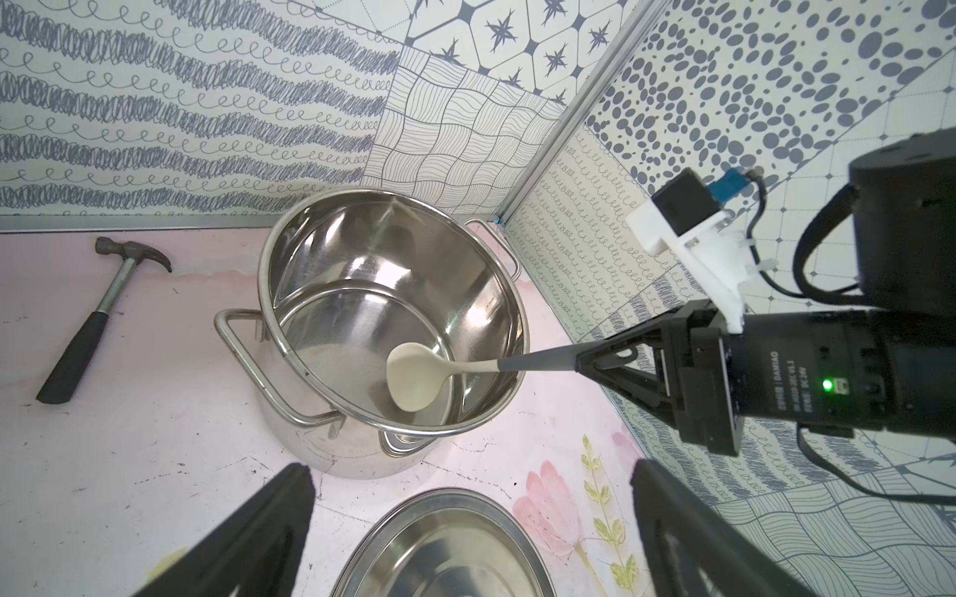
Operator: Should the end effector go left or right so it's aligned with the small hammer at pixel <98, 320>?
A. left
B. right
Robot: A
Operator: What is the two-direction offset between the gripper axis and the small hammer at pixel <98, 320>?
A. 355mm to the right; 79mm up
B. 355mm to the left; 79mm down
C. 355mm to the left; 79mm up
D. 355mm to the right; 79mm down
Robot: B
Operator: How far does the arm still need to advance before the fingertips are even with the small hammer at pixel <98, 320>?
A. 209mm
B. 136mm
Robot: A
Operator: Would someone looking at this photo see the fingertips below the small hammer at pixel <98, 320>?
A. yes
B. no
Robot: A
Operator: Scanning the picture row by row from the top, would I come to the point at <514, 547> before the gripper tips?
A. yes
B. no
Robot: B
